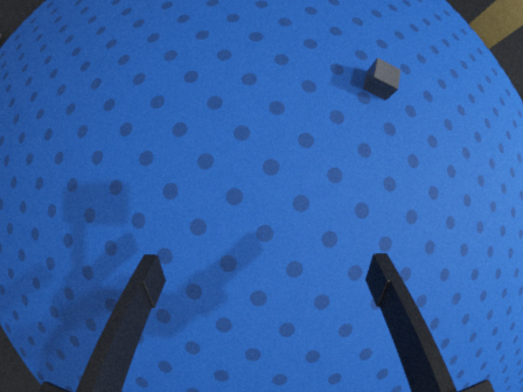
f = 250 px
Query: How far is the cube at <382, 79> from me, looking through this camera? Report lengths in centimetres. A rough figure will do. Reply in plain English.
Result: Seen from the camera, the cube at <382, 79> lies at a depth of 20 cm.
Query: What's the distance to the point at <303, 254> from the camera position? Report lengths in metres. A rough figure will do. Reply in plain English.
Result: Along the camera's viewing axis, the point at <303, 254> is 0.21 m out.
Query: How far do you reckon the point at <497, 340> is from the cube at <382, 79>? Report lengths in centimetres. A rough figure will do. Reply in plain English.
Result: The distance separating the point at <497, 340> and the cube at <382, 79> is roughly 40 cm.
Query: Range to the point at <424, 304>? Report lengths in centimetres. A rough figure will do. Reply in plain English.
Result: The distance from the camera to the point at <424, 304> is 21 cm.
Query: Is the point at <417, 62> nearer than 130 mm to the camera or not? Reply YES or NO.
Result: NO
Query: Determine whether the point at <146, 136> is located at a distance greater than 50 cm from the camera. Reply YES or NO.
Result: NO
